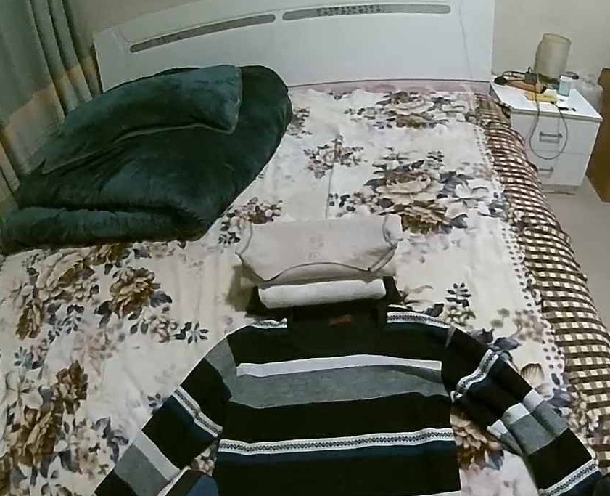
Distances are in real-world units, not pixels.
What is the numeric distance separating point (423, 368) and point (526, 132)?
1254 mm

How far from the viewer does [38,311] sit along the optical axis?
101.5 cm

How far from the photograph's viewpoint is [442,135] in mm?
1334

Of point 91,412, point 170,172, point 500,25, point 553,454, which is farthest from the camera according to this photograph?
point 500,25

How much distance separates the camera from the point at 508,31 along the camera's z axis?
161.4 centimetres

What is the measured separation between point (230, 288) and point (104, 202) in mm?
493

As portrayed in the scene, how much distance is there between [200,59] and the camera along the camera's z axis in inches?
70.54

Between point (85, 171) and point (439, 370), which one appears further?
point (85, 171)

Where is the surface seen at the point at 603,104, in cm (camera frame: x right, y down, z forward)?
(127.4, -72.8, 161.6)

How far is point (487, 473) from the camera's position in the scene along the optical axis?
1.902 feet

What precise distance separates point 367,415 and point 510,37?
170.1 centimetres

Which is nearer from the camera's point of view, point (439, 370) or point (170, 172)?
point (439, 370)

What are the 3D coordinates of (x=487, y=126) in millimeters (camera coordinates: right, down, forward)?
(578, -426, 1358)

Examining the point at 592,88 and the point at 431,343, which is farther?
the point at 592,88

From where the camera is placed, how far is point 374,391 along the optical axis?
716mm

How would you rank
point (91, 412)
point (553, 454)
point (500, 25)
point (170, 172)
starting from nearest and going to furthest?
point (553, 454) → point (91, 412) → point (170, 172) → point (500, 25)

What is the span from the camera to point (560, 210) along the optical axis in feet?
5.526

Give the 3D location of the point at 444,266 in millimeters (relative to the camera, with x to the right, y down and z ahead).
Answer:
(292, 35, 908)

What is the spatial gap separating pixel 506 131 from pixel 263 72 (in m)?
0.879

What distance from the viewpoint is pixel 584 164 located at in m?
1.606

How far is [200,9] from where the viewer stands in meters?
1.672

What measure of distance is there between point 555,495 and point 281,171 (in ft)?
3.484

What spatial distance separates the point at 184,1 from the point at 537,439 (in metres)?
1.981
